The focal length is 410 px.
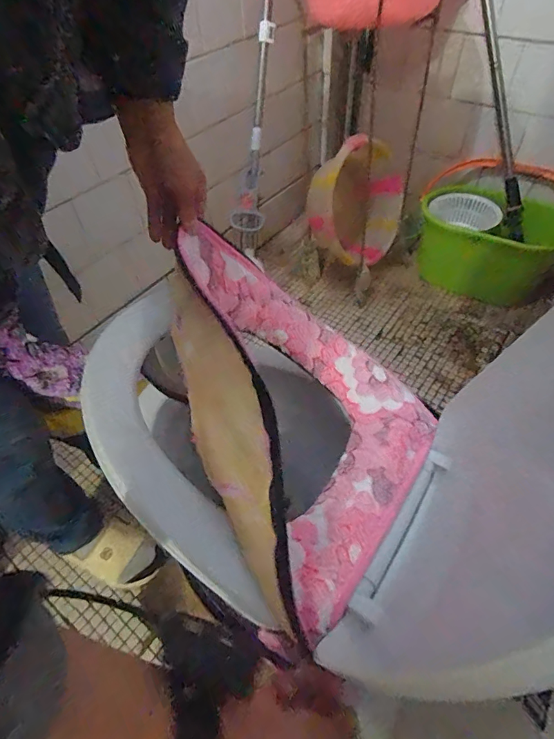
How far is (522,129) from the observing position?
117.8cm

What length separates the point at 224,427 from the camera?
0.437m

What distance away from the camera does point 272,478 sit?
1.406ft

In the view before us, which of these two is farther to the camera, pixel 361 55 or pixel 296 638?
pixel 361 55

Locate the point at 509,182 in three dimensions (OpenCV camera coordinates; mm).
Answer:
(726, -583, 1282)

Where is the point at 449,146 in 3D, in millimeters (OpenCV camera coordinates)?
(565, -731, 1348)

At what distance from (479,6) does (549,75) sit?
26.2 cm

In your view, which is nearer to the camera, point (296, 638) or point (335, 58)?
point (296, 638)

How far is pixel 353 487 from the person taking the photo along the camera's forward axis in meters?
0.459

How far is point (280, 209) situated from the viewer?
62.11 inches

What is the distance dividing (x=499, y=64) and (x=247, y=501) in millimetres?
1366

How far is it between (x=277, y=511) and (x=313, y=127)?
4.853 ft

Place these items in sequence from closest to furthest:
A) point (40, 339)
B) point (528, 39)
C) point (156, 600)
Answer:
point (40, 339)
point (156, 600)
point (528, 39)

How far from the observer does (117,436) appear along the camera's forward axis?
438 mm

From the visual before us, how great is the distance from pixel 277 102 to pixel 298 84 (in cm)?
9.0

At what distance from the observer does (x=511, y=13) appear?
1052 millimetres

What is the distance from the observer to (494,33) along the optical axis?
43.25 inches

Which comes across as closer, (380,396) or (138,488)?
(138,488)

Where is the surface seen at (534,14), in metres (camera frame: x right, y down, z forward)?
(0.644, -0.885, 1.027)

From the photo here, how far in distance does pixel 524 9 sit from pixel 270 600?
1.440 meters

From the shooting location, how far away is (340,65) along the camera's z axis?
129.6 centimetres

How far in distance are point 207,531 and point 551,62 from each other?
4.488 ft

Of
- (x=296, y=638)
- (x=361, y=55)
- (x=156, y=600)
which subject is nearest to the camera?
(x=296, y=638)
